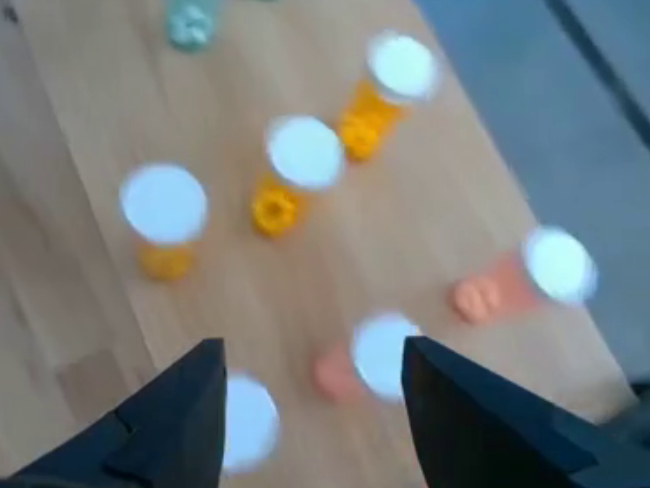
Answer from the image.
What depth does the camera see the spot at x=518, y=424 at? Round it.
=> about 7cm
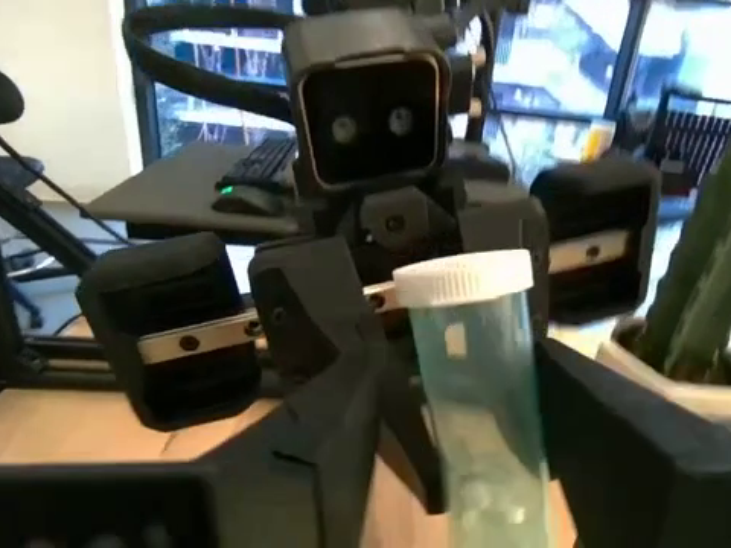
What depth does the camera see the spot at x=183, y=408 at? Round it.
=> about 17cm
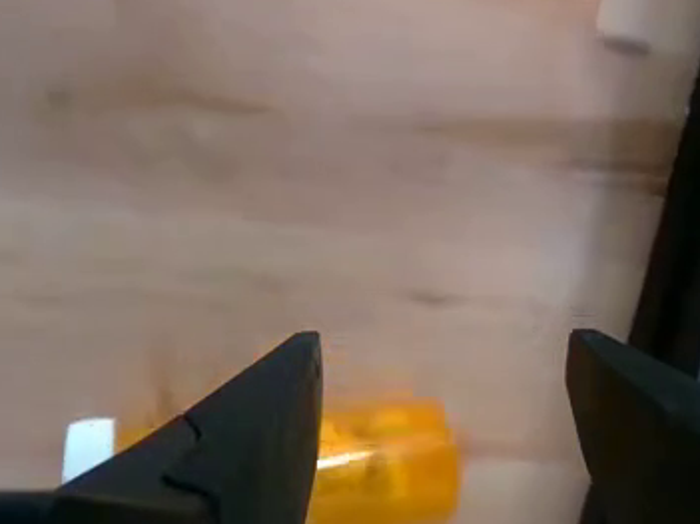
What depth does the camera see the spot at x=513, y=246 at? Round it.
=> about 13cm
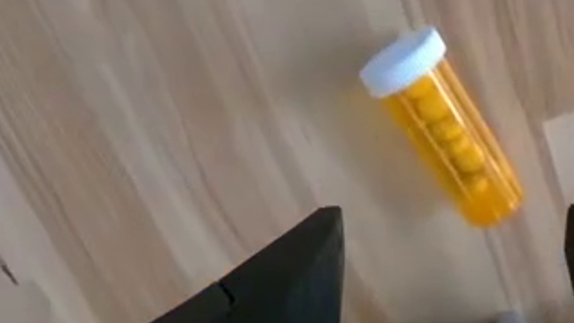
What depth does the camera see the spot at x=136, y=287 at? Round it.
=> about 22cm
